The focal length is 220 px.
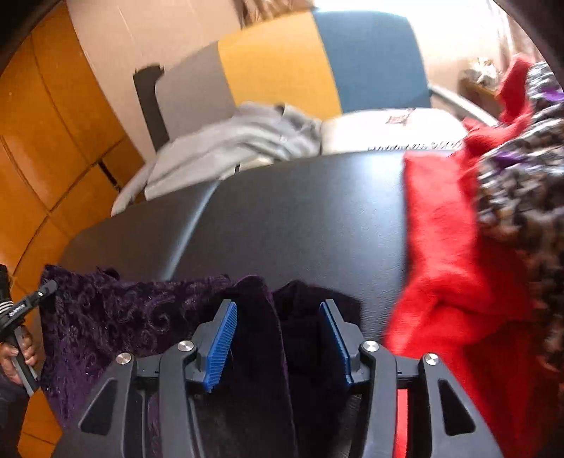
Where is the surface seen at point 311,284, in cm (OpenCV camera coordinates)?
(2.7, 3.1, 16.7)

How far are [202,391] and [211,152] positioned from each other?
2.118 feet

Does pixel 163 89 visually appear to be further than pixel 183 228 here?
Yes

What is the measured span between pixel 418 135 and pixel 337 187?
361 mm

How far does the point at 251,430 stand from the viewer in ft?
0.300

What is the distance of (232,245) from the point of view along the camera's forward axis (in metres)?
0.227

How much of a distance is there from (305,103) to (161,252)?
0.707m

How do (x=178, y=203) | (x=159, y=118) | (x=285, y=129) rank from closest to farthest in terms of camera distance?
1. (x=178, y=203)
2. (x=285, y=129)
3. (x=159, y=118)

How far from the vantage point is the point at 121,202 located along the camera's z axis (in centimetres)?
61.8

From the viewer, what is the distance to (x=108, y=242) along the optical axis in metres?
0.370

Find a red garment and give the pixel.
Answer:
[441, 264]

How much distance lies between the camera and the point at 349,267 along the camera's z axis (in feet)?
0.540

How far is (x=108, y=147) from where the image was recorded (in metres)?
0.917

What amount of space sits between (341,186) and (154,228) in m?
0.292

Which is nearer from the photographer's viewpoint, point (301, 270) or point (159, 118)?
point (301, 270)

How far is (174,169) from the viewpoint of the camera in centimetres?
64.3

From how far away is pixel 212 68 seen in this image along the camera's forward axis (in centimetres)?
61.5

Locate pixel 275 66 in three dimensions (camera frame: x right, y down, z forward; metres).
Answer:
(-0.003, -0.639, 0.584)
